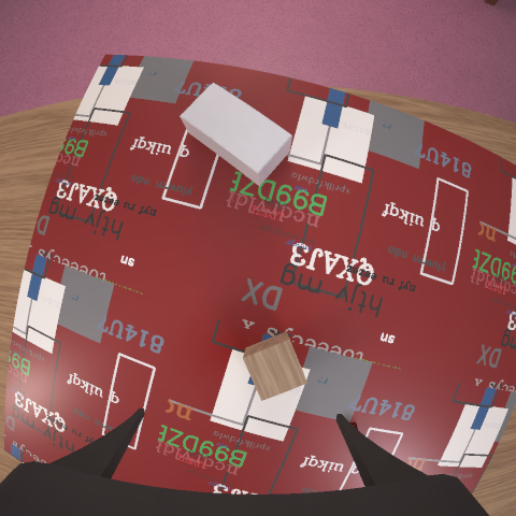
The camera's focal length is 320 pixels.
[INFO] the block at pixel x=274, y=366 lateral position vs fingertips: Right by 0.02 meters.
[INFO] sideways and up-down fingertip shift to the box at pixel x=237, y=132: Left by 0.00 meters and up by 0.16 meters.
[INFO] fingertip centering move for the spot at x=212, y=355: Left by 0.02 meters and up by 0.01 meters.
[INFO] the spot at x=329, y=401 fingertip range: 0.08 meters.
[INFO] TCP to the box at pixel x=237, y=132 along tool axis: 0.05 meters.
